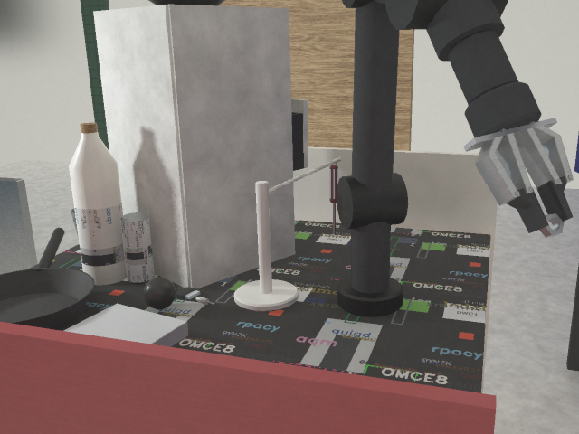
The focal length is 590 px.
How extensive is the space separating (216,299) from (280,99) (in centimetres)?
41.9

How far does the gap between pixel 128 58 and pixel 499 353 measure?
6.558 ft

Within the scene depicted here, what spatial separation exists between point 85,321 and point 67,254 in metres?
0.43

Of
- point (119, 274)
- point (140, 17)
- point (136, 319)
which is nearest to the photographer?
point (136, 319)

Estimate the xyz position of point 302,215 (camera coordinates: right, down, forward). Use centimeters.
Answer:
(3.6, -0.4, 162.5)

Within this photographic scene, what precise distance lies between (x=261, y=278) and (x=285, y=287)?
0.06m

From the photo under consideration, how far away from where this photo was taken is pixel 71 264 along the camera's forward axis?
4.262 feet

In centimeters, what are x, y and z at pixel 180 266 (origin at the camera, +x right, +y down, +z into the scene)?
(-21.0, 9.5, 115.0)

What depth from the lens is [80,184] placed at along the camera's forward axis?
112.8cm

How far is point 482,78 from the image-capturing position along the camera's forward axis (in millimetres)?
553

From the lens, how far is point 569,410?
81.59 inches

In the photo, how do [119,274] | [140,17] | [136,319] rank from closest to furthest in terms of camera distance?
[136,319] → [140,17] → [119,274]

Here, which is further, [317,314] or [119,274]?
[119,274]

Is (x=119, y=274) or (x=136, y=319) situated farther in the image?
(x=119, y=274)

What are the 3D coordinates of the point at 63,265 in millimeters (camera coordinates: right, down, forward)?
(-484, 104, 1295)

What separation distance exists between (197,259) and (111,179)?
0.733 feet

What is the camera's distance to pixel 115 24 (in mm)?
1133

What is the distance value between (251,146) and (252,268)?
0.26 meters

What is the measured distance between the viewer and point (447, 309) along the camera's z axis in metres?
1.03

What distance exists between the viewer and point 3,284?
1.13 meters

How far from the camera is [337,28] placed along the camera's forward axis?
229.1 cm

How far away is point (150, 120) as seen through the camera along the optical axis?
1.11m
